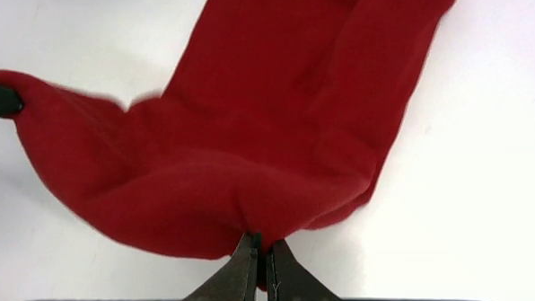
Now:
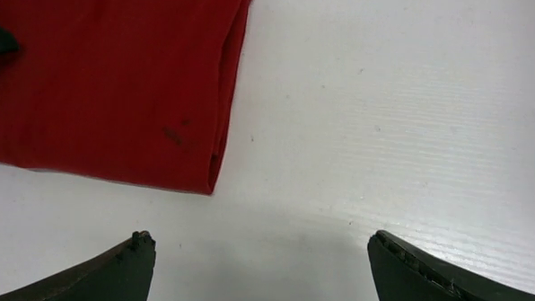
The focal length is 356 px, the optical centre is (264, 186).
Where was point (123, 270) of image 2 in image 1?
on the gripper
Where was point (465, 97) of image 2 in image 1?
out of view
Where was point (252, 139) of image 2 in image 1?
[426, 132]
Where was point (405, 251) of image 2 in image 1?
on the gripper
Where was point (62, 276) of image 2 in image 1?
on the gripper
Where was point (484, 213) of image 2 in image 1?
out of view
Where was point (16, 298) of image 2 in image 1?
on the gripper
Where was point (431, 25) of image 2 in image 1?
out of view
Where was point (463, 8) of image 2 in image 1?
out of view
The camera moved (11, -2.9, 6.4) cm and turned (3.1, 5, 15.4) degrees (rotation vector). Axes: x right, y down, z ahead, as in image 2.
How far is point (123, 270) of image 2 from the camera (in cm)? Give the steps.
Same point in image 1: it moves with the camera, so can't triangulate
Depth ~ 11.6 cm
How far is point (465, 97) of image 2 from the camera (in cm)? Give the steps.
Same point in image 1: out of view, so can't triangulate
Depth ~ 24.1 cm
